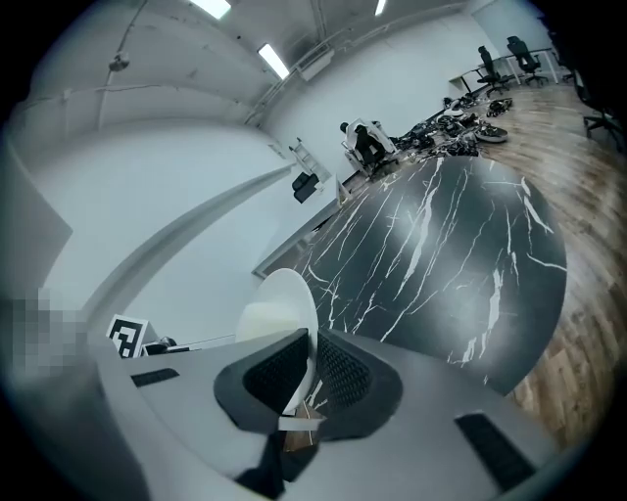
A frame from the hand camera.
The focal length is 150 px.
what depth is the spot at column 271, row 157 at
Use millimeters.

2783 millimeters

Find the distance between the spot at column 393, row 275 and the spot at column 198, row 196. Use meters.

1.527 meters

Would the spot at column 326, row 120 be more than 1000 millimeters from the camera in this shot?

Yes

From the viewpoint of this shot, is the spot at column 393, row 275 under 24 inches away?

Yes

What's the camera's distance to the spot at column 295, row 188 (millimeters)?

2318 millimeters

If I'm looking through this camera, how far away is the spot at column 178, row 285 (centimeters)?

78.7 centimeters

